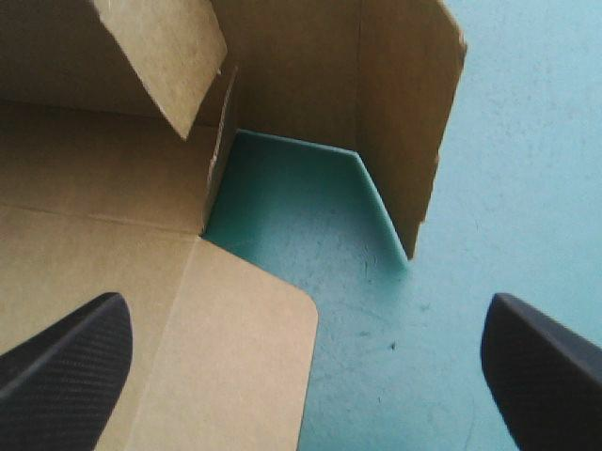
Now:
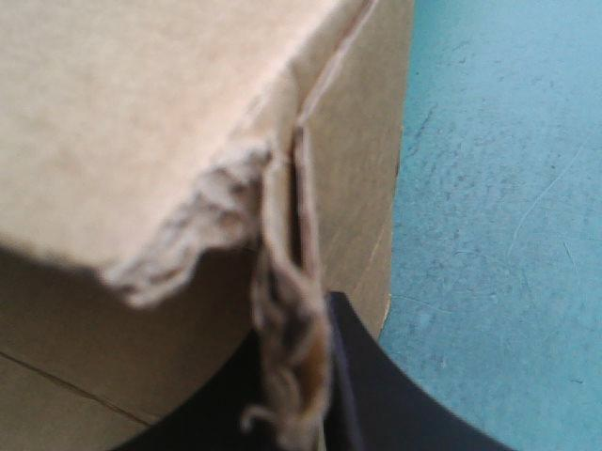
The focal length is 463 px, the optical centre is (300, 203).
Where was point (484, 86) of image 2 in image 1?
out of view
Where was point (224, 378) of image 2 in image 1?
on the gripper
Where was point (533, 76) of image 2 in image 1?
out of view
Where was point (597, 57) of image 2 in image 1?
out of view
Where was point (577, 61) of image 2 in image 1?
out of view
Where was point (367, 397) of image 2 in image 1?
on the gripper
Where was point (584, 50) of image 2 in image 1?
out of view
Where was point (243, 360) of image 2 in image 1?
on the gripper
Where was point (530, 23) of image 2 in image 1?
out of view
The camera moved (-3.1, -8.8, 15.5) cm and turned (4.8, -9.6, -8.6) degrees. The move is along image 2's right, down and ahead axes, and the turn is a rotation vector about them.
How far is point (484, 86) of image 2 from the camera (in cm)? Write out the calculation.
In image 1: out of view, so can't triangulate
Estimated depth ≈ 31.6 cm
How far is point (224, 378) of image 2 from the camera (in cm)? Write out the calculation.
In image 1: it moves with the camera, so can't triangulate
Estimated depth ≈ 8.0 cm
